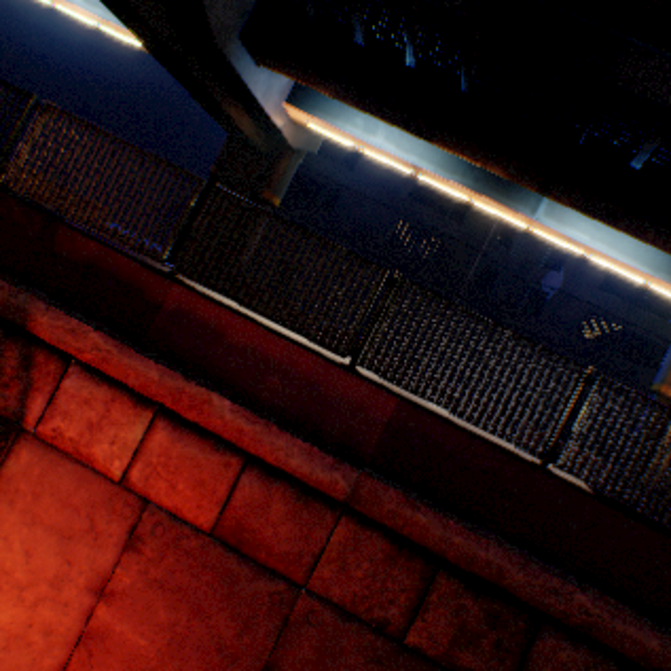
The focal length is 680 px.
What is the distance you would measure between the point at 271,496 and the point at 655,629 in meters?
4.25

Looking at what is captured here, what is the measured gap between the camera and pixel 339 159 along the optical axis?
42.4 metres

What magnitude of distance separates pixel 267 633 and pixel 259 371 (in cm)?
290

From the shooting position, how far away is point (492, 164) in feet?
66.4

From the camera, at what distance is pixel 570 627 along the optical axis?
7.05m

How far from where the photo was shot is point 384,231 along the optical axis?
40.9 metres

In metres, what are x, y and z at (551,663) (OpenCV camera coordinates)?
(2.31, 3.46, 7.07)

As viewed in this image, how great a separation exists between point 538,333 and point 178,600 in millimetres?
34108

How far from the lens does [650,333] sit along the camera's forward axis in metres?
37.7

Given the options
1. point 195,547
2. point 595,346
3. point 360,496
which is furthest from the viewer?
point 595,346

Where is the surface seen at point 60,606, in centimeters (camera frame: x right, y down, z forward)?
(-309, 309, 815)

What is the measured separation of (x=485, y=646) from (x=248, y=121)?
2384cm

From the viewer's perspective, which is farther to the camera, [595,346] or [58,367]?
[595,346]

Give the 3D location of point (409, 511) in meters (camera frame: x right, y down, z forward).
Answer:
(0.83, 1.88, 7.26)

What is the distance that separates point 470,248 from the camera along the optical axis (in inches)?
1568

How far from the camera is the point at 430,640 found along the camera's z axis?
24.0 ft

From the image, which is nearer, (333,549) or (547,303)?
(333,549)

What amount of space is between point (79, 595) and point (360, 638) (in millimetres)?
3263

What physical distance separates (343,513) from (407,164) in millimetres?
19792

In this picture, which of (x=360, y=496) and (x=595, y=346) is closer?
(x=360, y=496)

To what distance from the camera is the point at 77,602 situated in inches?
319

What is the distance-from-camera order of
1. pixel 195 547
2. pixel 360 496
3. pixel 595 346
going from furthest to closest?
pixel 595 346 → pixel 195 547 → pixel 360 496

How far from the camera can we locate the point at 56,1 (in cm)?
2861
